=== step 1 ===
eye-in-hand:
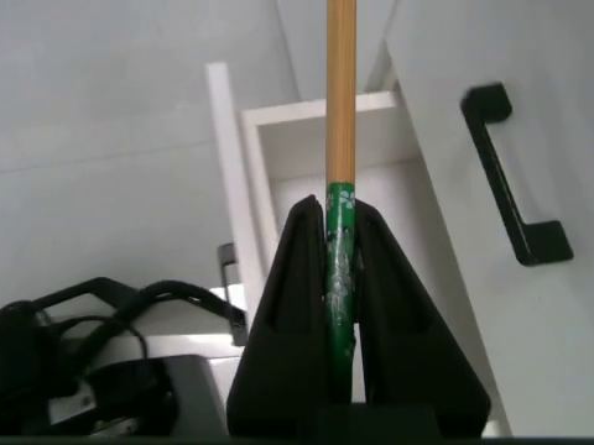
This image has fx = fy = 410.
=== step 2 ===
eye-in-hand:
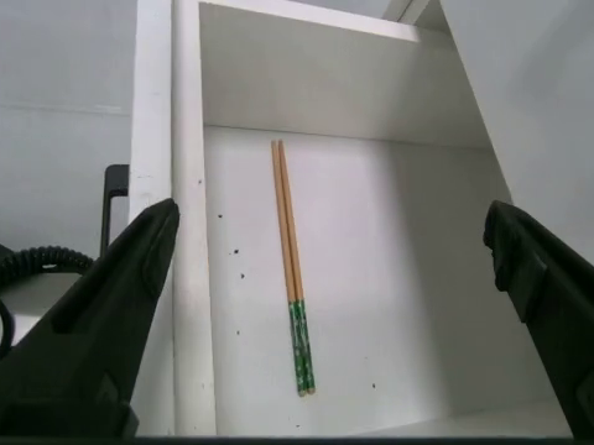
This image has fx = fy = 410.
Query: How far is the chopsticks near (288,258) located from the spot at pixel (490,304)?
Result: 0.206 metres
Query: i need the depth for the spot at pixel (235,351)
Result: 0.316 metres
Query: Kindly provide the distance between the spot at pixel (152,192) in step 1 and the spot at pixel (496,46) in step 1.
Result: 0.773 metres
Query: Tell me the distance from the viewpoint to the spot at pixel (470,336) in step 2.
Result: 0.371 metres
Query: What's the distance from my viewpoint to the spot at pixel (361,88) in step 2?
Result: 0.368 metres
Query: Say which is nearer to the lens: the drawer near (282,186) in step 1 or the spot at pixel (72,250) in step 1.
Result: the drawer near (282,186) in step 1
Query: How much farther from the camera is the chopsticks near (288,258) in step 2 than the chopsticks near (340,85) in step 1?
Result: 0.245 metres
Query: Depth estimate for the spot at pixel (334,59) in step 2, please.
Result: 0.335 metres
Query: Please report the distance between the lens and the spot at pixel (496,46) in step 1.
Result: 0.232 metres
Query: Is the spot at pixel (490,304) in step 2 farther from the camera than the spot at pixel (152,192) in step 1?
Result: no
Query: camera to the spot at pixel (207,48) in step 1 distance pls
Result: 0.979 metres
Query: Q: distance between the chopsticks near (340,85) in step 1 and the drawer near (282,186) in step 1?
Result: 0.397 metres
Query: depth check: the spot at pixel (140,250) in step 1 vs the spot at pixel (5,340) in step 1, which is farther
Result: the spot at pixel (140,250) in step 1
